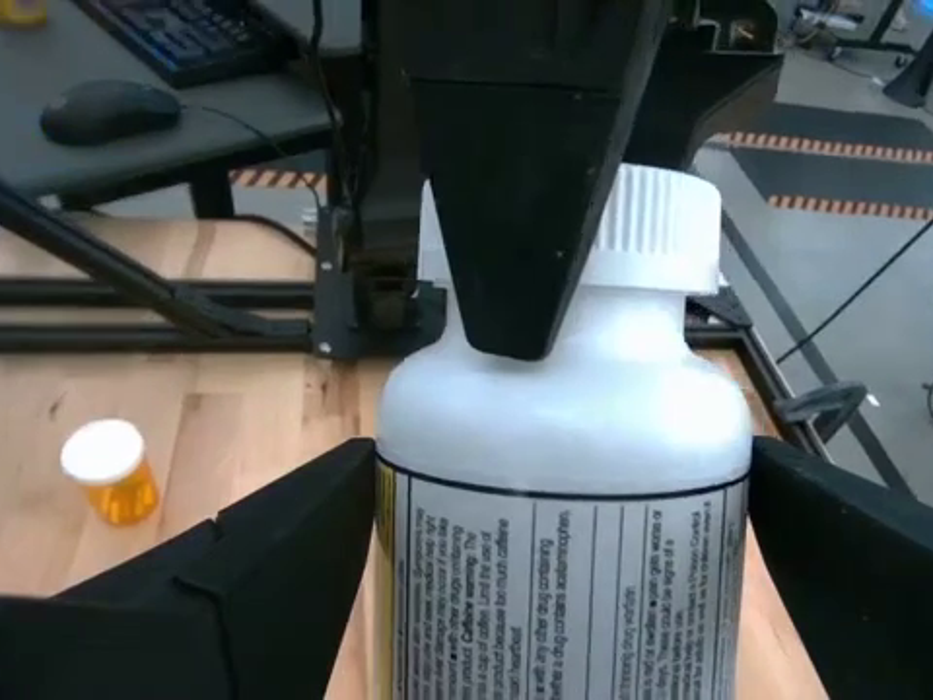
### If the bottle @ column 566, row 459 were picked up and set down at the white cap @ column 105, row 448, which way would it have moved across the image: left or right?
left

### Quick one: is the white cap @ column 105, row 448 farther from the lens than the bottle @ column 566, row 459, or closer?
farther

